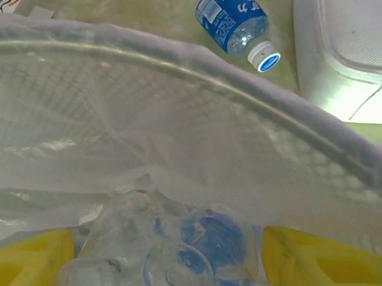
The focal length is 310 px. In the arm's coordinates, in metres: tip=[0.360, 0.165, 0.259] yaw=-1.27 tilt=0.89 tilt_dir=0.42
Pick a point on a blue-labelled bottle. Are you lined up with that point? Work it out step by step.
Blue-labelled bottle: at (228, 14)
Where the gripper would land if lowered straight down: (205, 261)
Error right in the picture: about 0.049 m
Error up in the picture: about 0.254 m
Picture right, in the arm's axes = (cos(yaw), sin(yaw)) = (cos(-1.27), sin(-1.27)) = (0.296, -0.955)
Picture up, in the arm's axes = (-sin(yaw), cos(yaw)) = (0.955, 0.296)
Move = error right * picture right + error up * picture up = 0.049 * (0.296, -0.955) + 0.254 * (0.955, 0.296) = (0.257, 0.028) m
Target = tip + move = (0.360, 0.165) + (0.257, 0.028) = (0.617, 0.193) m
Length of the move = sqrt(0.257^2 + 0.028^2) = 0.259 m
Lined up (within 0.02 m)? 0.259 >= 0.02, so no
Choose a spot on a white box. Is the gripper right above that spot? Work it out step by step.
White box: at (360, 17)
Where the gripper would land if lowered straight down: (205, 261)
Error right in the picture: about 0.165 m
Error up in the picture: about 0.201 m
Picture right, in the arm's axes = (cos(yaw), sin(yaw)) = (cos(-1.27), sin(-1.27)) = (0.296, -0.955)
Picture up, in the arm's axes = (-sin(yaw), cos(yaw)) = (0.955, 0.296)
Move = error right * picture right + error up * picture up = 0.165 * (0.296, -0.955) + 0.201 * (0.955, 0.296) = (0.241, -0.098) m
Target = tip + move = (0.360, 0.165) + (0.241, -0.098) = (0.601, 0.067) m
Length of the move = sqrt(0.241^2 + (-0.098)^2) = 0.260 m
Lined up (within 0.02 m)? 0.260 >= 0.02, so no
